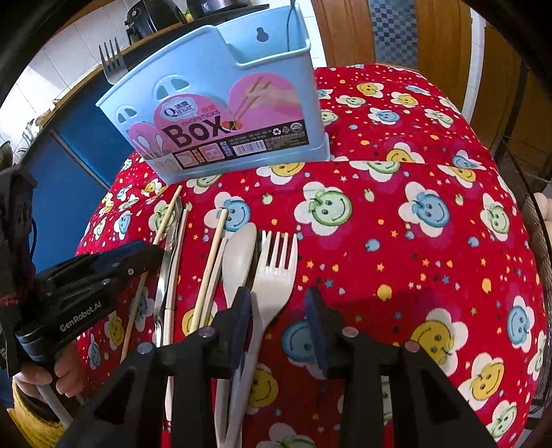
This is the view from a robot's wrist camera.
What depth would a depth sensor at the camera report for pixel (x=220, y=109)? A rough figure will do.
Answer: About 126 mm
How far into the scene is pixel (x=376, y=287), counting from the camera? A rough figure will do.
Answer: About 110 mm
Estimate the distance from the camera to pixel (x=216, y=287). A rough figure will do.
Answer: About 141 mm
distance pixel (x=216, y=287) and pixel (x=313, y=212)
A rough figure will do.
Answer: About 85 mm
What depth would a depth sensor at the camera report for pixel (x=170, y=71)? A rough figure will do.
Answer: About 95 mm
Distance from camera to pixel (x=283, y=87): does it exceed 70 mm? Write 1 for yes and 0 for no.
Answer: 1
What's the depth to pixel (x=313, y=212)? A rough figure will do.
Answer: About 142 mm
